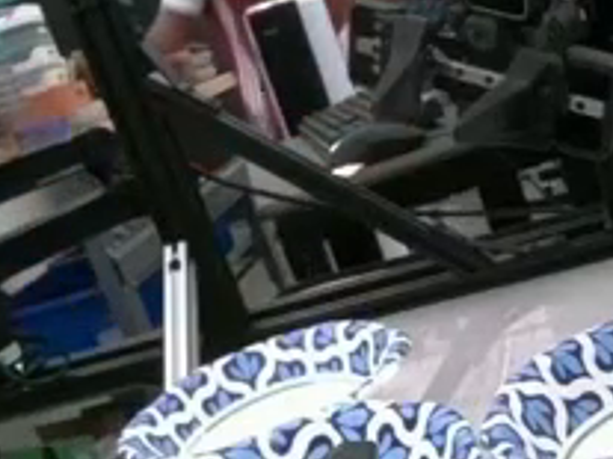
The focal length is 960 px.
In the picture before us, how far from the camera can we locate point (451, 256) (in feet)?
2.627

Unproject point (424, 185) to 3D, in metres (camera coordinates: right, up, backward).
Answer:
(0.140, 0.050, -1.113)

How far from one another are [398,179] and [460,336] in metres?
0.447

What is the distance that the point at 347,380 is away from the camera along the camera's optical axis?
64.6 cm

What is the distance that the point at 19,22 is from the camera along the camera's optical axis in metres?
3.033

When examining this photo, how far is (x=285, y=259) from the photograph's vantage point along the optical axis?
2.962ft

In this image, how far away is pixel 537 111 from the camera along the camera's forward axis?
571mm

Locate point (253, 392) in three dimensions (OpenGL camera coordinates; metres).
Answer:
(-0.035, -0.115, -0.674)

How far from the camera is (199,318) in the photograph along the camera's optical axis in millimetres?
851

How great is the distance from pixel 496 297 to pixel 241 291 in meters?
0.242

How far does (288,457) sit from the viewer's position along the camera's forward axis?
50.8 centimetres

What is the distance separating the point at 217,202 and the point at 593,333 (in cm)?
44.0

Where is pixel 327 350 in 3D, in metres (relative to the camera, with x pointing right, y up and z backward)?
(0.016, -0.087, -0.677)

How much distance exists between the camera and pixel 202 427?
0.644 m

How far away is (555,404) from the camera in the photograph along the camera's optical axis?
47.9 centimetres

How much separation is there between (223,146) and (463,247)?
226 millimetres

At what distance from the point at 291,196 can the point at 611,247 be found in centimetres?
28.9
